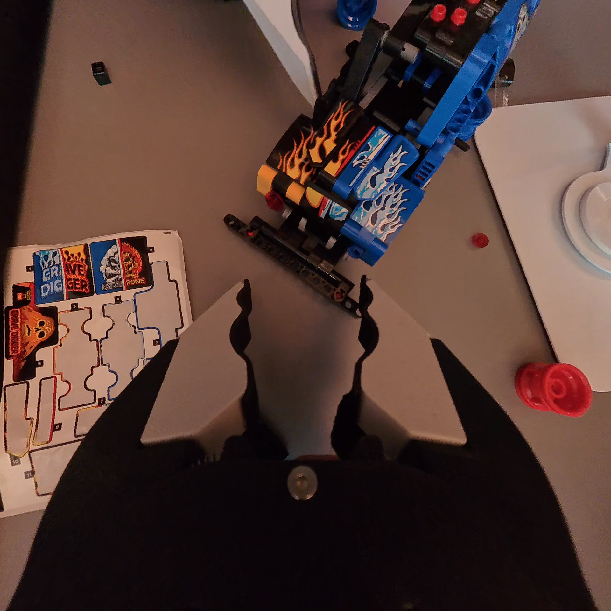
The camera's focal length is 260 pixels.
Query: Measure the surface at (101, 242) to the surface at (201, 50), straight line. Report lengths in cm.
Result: 16.5 cm
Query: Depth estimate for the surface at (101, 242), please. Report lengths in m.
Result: 0.157 m
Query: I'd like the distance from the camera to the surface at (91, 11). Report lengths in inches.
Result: 7.4 in
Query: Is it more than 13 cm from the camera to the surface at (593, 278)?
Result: yep
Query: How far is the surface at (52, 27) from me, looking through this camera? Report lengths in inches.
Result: 7.2 in
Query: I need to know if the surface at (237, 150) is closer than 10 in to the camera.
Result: yep
